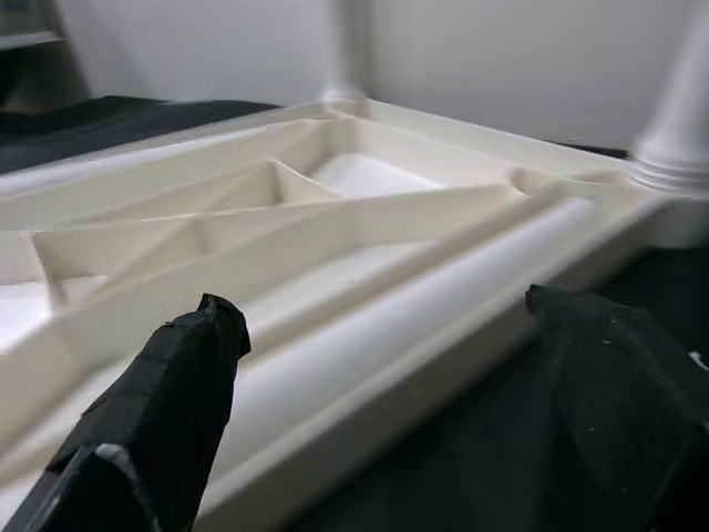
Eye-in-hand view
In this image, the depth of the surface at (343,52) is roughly 49.5cm.
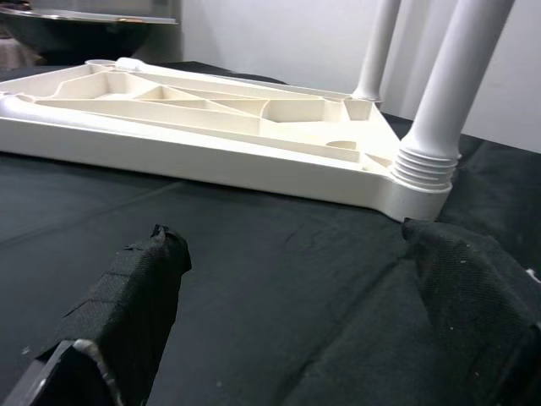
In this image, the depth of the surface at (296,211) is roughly 30.1cm.
